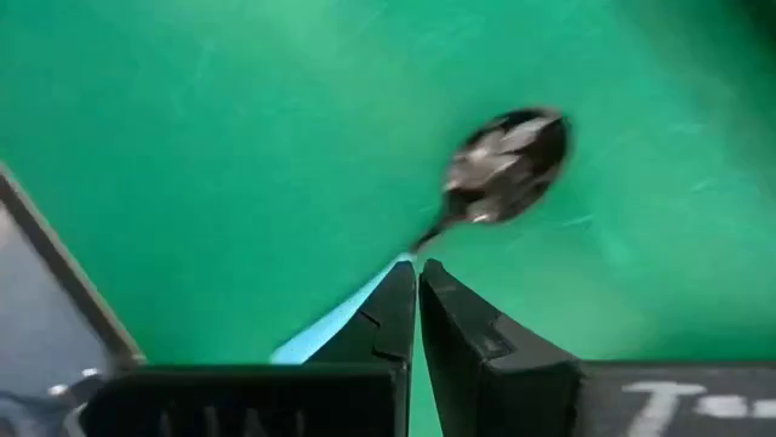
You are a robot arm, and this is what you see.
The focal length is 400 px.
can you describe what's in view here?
a spoon with a shiny metal bowl and a light blue handle lies on a green surface, with black gripper jaws reaching in from the bottom. on the left there's part of a greyish thing with a dark edge, and the picture is a bit blurry.
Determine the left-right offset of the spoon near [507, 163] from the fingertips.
0.043 m to the right
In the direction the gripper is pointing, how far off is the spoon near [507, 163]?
Around 0.076 m
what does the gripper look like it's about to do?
pick up a spoon
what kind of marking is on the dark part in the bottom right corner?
white lettering, partly cut off
